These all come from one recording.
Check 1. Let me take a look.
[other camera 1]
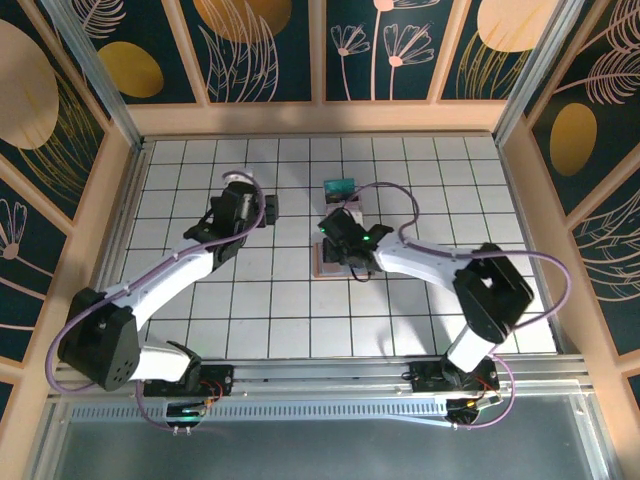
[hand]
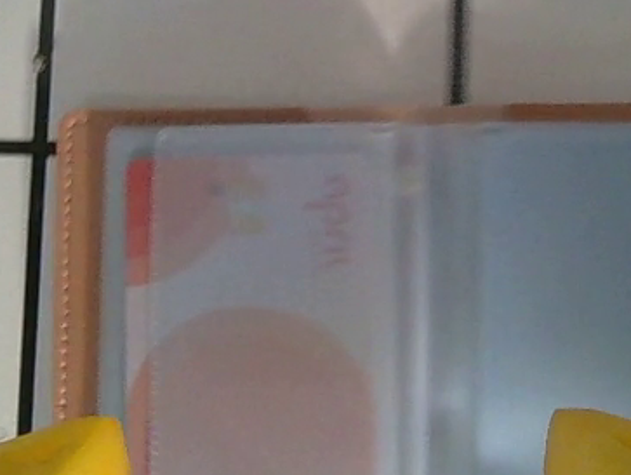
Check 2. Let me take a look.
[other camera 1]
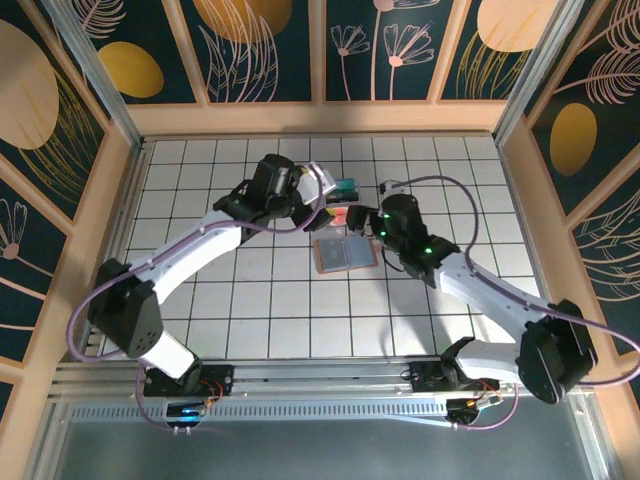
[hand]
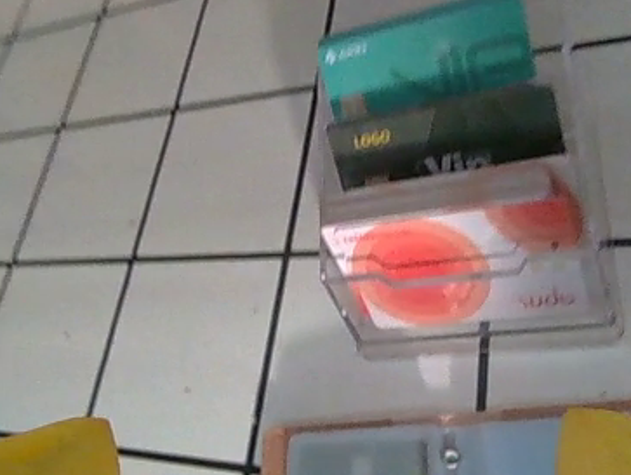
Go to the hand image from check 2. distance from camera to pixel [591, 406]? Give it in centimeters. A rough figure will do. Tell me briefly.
Estimated at 25 centimetres.
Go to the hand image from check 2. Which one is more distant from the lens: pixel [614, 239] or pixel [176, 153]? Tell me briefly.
Farther: pixel [176, 153]
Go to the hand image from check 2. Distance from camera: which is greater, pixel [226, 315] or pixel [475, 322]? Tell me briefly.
The farther one is pixel [226, 315].
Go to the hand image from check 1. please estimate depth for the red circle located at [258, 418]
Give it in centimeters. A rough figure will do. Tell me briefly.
It's 15 centimetres away.
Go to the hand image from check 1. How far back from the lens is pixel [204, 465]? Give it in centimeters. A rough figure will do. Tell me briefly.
About 15 centimetres from the camera.
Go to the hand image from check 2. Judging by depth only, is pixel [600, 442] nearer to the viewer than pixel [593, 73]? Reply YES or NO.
YES
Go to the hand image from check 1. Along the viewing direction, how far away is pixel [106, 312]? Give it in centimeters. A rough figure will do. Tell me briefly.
It's roughly 16 centimetres from the lens.
